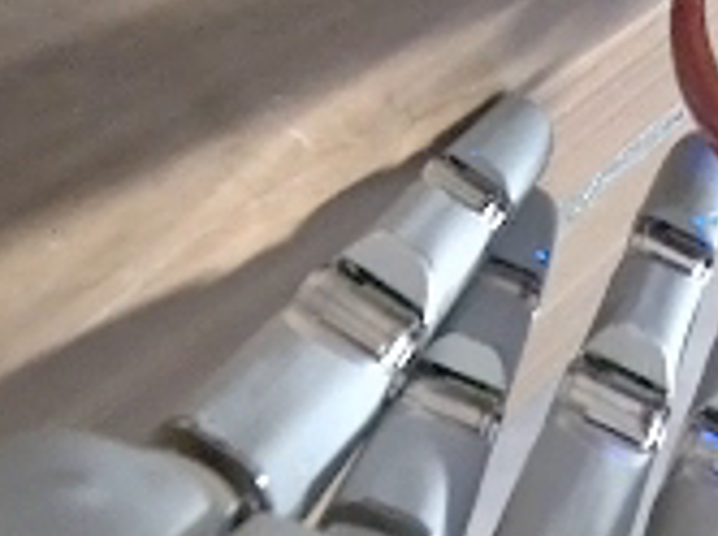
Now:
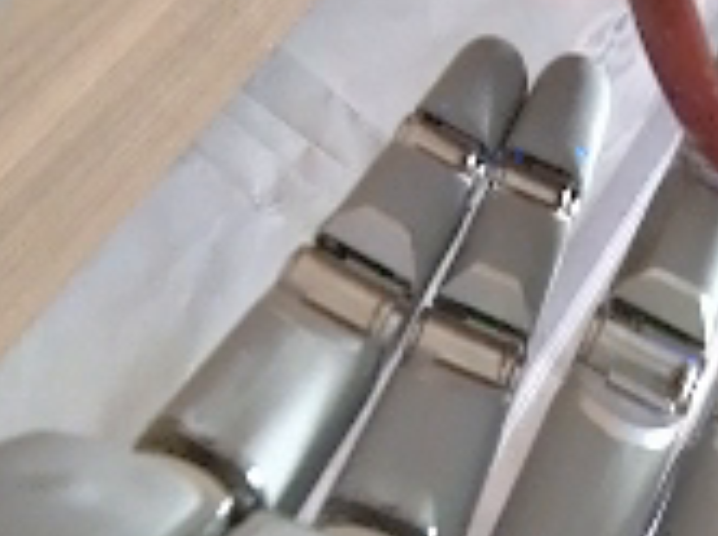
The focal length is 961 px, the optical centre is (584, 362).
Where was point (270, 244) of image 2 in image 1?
out of view
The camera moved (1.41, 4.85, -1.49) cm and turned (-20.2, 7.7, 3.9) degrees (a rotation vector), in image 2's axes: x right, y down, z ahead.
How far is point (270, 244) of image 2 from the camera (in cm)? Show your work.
In image 1: out of view, so can't triangulate
Depth by eye ≈ 48.0 cm
